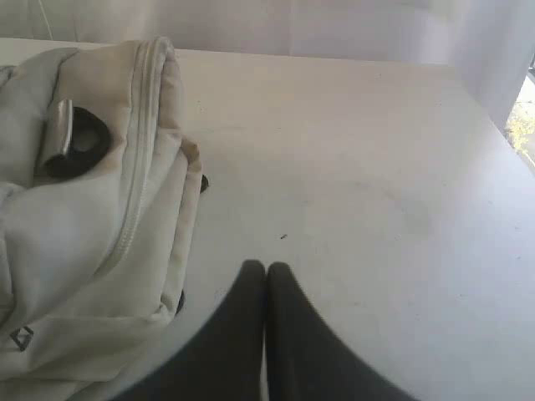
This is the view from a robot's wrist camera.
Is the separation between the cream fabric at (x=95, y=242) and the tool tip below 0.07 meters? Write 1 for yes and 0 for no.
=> 0
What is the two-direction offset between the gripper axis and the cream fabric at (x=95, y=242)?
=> 0.095 meters left; 0.042 meters down
